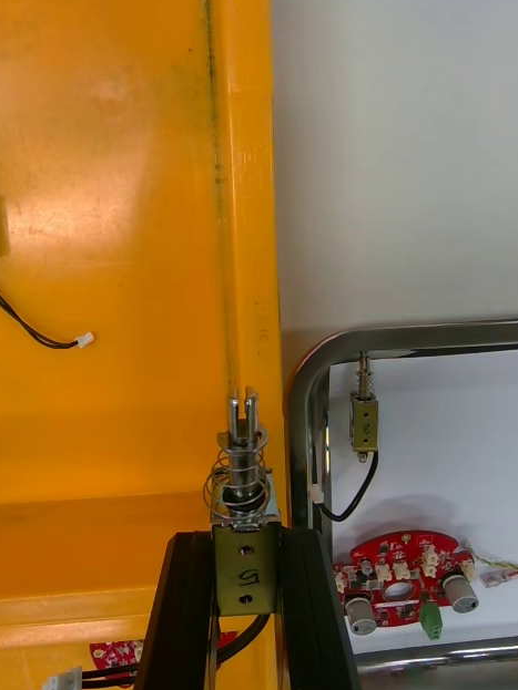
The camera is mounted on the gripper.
Give the depth of the spot at pixel (327, 52) relative to the camera. Answer in centimeters.

20.5 cm

depth from camera for the spot at pixel (30, 30)
Answer in centimeters.

19.0 cm

Work out how far the spot at pixel (285, 349) is from the camera's viewpoint. Answer in centimeters.

24.0 cm

Figure out whether the spot at pixel (263, 367) or the spot at pixel (115, 248) is nearer the camera.

the spot at pixel (263, 367)

What depth does the camera see the spot at pixel (133, 558) at, in centimeters?

20.9 cm

